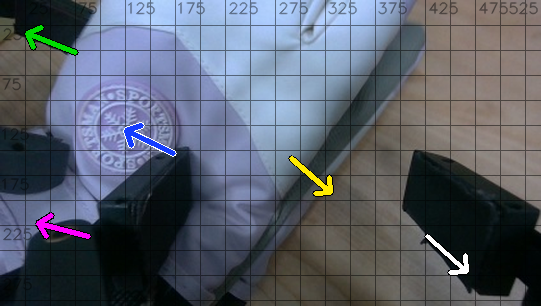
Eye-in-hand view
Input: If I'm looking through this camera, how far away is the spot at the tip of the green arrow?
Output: 5.1 inches
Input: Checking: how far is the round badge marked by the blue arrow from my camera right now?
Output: 3.7 inches
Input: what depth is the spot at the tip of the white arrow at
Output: 2.7 inches
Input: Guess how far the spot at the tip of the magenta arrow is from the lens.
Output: 3.7 inches
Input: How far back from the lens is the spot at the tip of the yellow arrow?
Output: 4.9 inches
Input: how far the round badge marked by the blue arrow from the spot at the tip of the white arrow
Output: 4.2 inches
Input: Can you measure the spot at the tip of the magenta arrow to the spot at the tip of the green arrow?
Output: 3.7 inches
